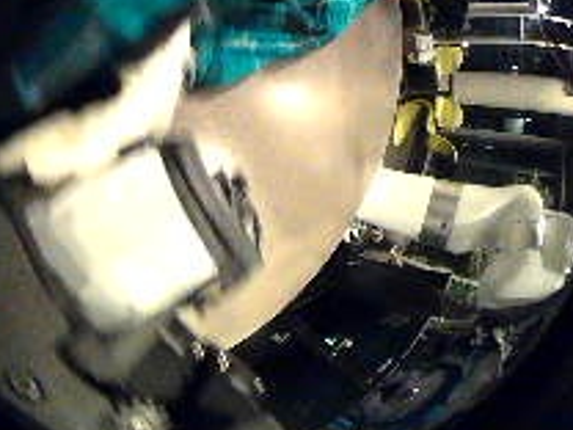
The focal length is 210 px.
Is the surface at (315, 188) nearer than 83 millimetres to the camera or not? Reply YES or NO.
NO
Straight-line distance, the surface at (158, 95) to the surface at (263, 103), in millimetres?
55 millimetres
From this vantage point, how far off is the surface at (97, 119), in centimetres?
4.9 centimetres
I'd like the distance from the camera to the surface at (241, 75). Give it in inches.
3.1 inches
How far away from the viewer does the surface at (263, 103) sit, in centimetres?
9.7 centimetres
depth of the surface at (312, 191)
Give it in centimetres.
16.0 centimetres
